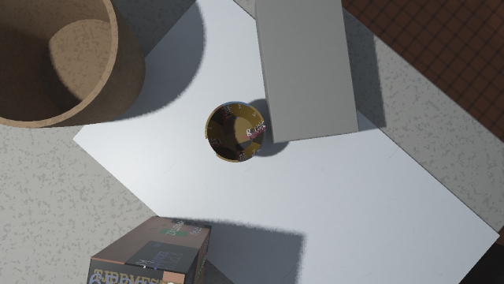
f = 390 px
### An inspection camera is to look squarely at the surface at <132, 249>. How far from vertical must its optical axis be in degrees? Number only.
90

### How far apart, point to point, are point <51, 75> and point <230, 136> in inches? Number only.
7.1

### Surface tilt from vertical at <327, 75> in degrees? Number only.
90

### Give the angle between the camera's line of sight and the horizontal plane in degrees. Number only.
89

